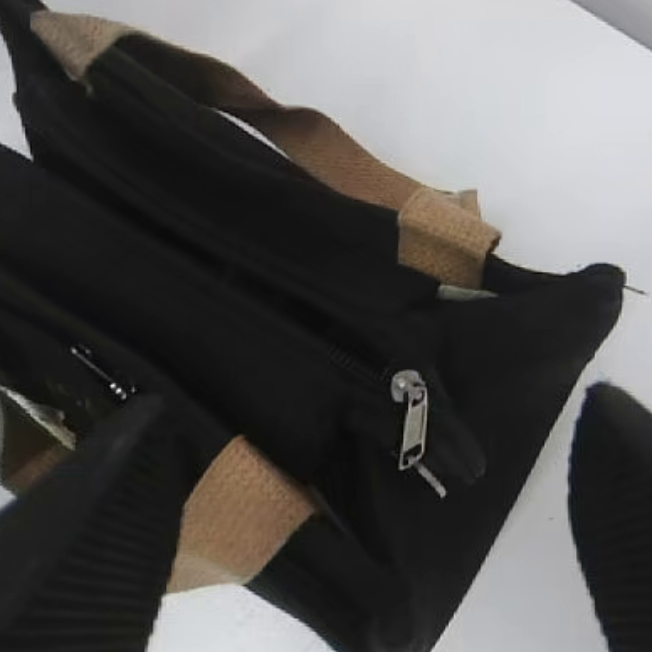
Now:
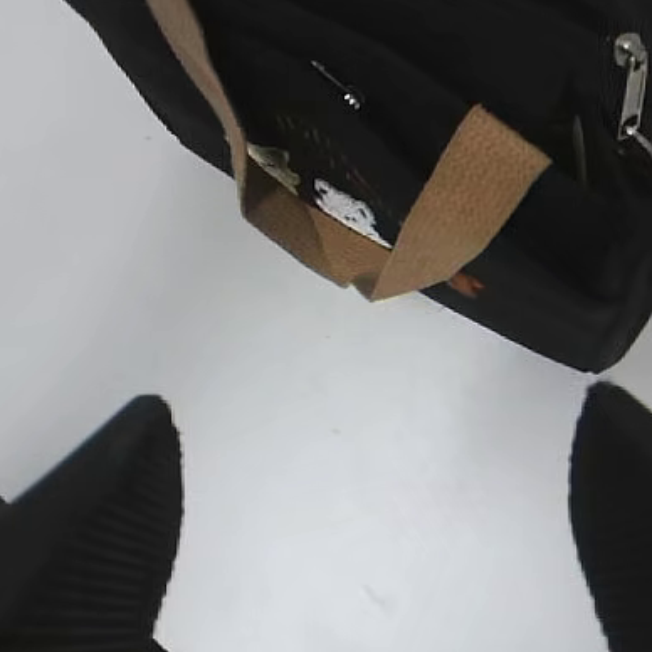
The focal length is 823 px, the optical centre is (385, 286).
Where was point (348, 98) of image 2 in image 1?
[114, 387]
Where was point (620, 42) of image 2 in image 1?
[397, 381]
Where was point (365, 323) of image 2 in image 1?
hidden
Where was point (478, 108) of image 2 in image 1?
[238, 441]
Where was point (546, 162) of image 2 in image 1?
[307, 511]
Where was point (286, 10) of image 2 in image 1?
[37, 301]
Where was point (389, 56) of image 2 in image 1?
[146, 366]
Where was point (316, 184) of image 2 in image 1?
hidden
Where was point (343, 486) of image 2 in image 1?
out of view
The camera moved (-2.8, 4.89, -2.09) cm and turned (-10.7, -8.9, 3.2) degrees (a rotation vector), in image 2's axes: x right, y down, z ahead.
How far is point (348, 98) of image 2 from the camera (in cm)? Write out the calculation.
Match in image 1: (114, 387)
Lens distortion: small
Corrected for the turn = (114, 387) rotated by (10.7, 8.9, -3.2) degrees = (253, 242)
Parallax in y = 242 - 98 = 144 px
Pixels from centre = 242 - 286 = -44 px
Depth = (focal length · move down - pixels from centre · move ahead) / parallax = (823 · 4.89 - (-44) · (-2.09)) / 144 = (4024.47 - 91.96) / 144 = 3932.51 / 144 = 27.3 cm
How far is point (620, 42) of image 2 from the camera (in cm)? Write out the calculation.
Match in image 1: (397, 381)
Lens distortion: small
Corrected for the turn = (397, 381) rotated by (10.7, 8.9, -3.2) degrees = (527, 222)
Parallax in y = 222 - 42 = 180 px
Pixels from centre = 222 - 286 = -64 px
Depth = (focal length · move down - pixels from centre · move ahead) / parallax = (823 · 4.89 - (-64) · (-2.09)) / 180 = (4024.47 - 133.76) / 180 = 3890.71 / 180 = 21.6 cm
